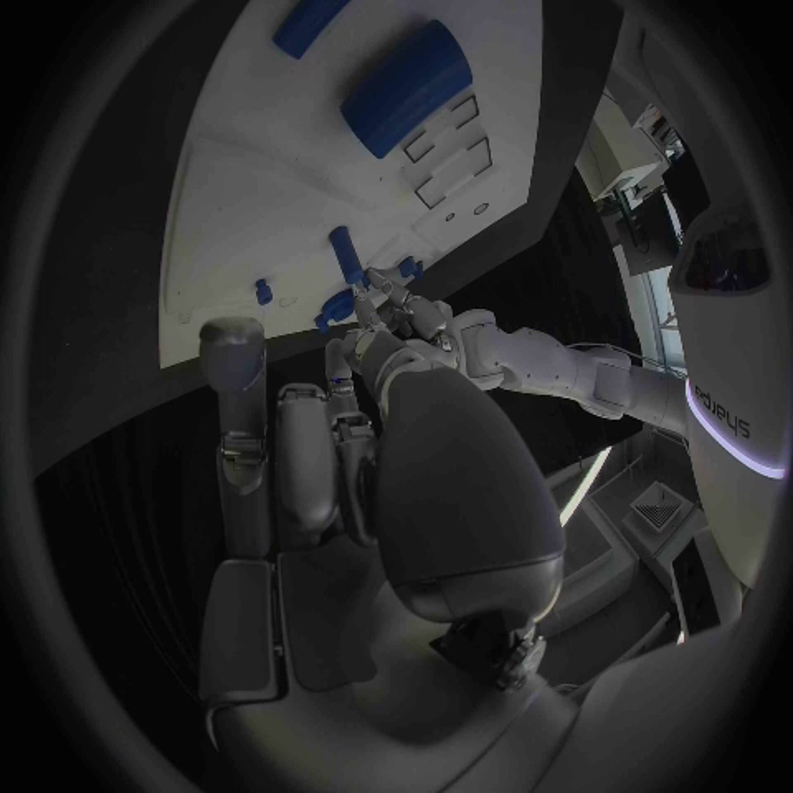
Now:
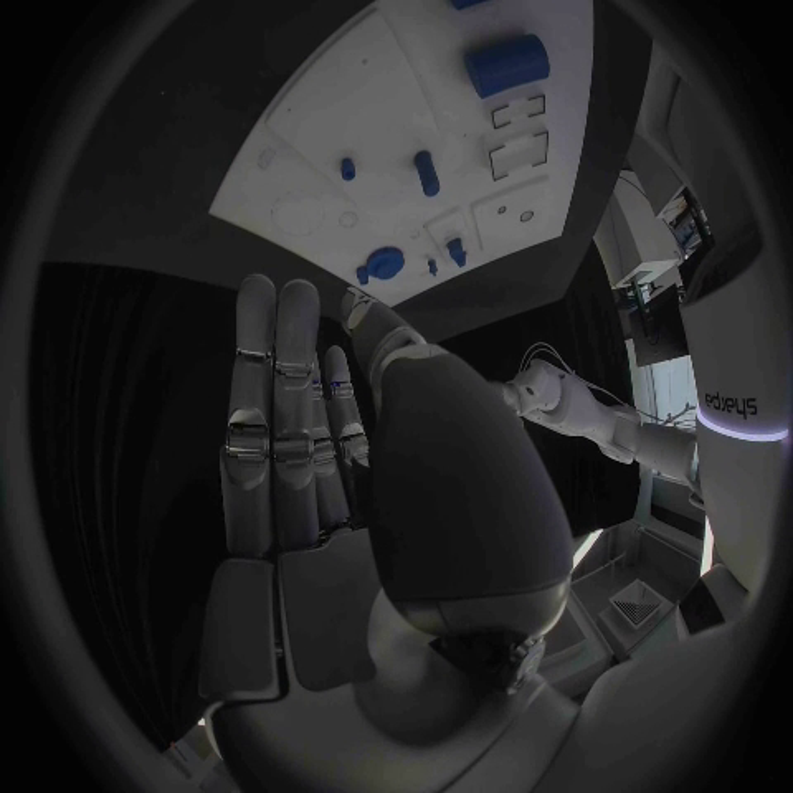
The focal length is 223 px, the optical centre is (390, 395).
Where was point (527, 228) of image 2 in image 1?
[485, 216]
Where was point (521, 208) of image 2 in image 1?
[472, 206]
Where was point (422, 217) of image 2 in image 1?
[362, 260]
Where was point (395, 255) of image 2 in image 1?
[347, 296]
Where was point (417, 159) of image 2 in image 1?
[331, 237]
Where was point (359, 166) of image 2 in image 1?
[272, 279]
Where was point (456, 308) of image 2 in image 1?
[428, 291]
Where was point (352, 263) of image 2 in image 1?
[308, 318]
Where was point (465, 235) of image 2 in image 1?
[414, 251]
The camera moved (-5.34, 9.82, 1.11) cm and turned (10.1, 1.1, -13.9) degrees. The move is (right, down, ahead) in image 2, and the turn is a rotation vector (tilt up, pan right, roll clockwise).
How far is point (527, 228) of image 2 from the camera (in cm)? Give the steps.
Same point in image 1: (485, 216)
Lens distortion: too large to triangulate
Depth ≈ 28.5 cm
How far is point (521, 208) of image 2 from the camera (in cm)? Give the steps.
Same point in image 1: (472, 206)
Lens distortion: too large to triangulate
Depth ≈ 24.1 cm
